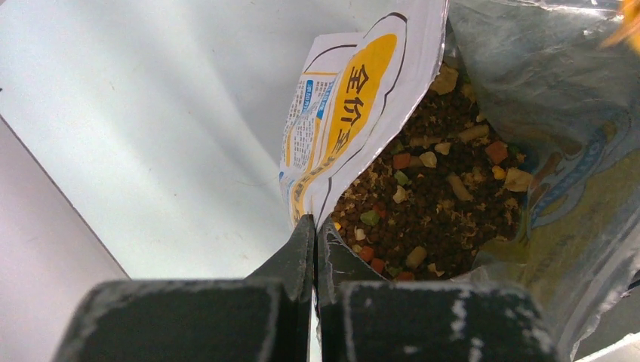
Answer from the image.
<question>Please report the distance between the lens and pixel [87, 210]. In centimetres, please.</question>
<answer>roughly 47.3 centimetres</answer>
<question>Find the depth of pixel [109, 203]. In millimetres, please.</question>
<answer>roughly 466 millimetres</answer>
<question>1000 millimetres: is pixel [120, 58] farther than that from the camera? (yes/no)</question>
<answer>no</answer>
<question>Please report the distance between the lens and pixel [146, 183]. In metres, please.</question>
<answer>roughly 0.455 metres</answer>
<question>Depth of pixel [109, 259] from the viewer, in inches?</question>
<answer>roughly 19.1 inches</answer>
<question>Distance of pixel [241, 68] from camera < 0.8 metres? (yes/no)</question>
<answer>yes</answer>
